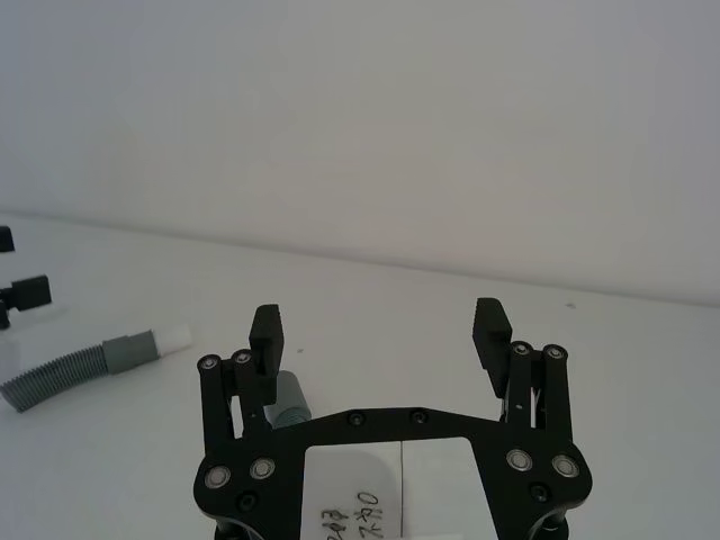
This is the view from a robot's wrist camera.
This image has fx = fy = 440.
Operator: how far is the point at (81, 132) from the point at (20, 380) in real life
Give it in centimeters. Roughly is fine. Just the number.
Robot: 29
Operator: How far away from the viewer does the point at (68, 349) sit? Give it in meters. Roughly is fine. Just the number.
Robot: 0.35
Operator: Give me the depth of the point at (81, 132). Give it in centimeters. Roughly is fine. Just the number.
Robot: 47
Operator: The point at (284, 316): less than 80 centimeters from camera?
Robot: Yes.
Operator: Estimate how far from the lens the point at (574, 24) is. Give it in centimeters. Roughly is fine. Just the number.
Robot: 33
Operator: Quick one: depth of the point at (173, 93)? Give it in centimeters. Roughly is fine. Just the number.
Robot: 43
